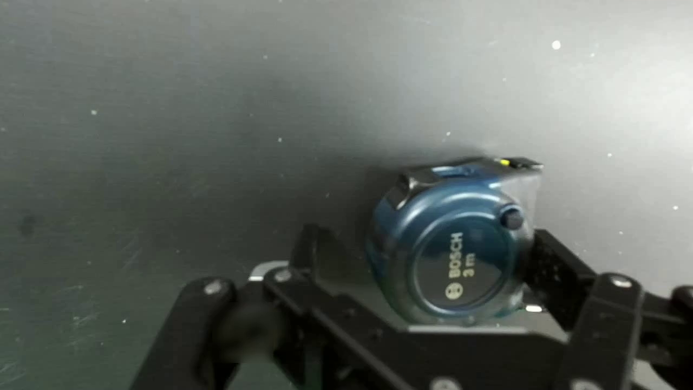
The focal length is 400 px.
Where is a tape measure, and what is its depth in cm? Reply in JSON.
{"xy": [451, 232], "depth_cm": 13.8}
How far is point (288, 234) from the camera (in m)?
0.167
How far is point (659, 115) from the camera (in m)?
0.167
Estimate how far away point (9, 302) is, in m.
0.164
